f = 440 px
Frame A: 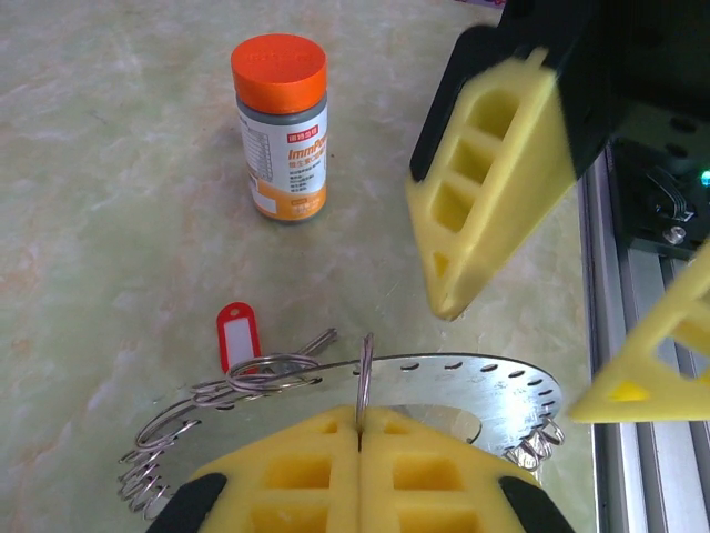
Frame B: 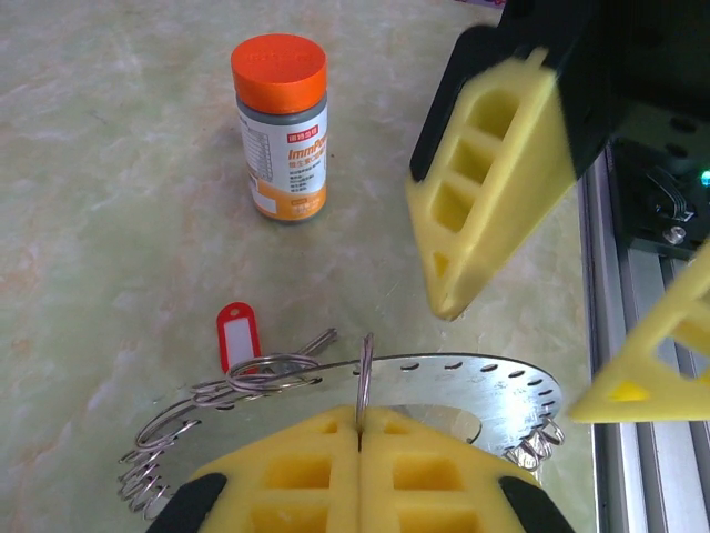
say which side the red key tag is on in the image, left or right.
left
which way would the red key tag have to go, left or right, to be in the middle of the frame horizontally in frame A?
right
